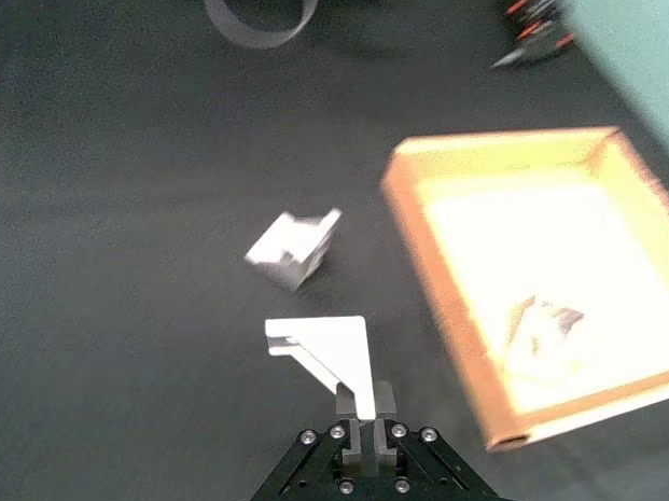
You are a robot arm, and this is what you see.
Input: The bracket at (x=326, y=349) further away than the point at (x=646, y=286)?
Output: no
Input: Tell me whether the point at (x=462, y=347) is closer to the camera than the point at (x=622, y=270).
Output: yes
Input: The point at (x=338, y=264) is how far from the camera, in m? A rough figure will do. Digits only.
Output: 0.29
Input: What's farther from the viewpoint: the point at (x=37, y=305) or the point at (x=245, y=83)?
Output: point at (x=245, y=83)
Input: Give me the direct distance from the bracket at (x=326, y=349) to the point at (x=338, y=264). [m] A rough figure will do. Digits only.
Output: 0.13
Input: please estimate depth for the point at (x=50, y=348)
[m] A rough figure will do. Digits only.
Output: 0.22
Input: What's the 3D distance the point at (x=50, y=348) to the point at (x=646, y=286), in m? A rough figure will do. Digits only.
Output: 0.41
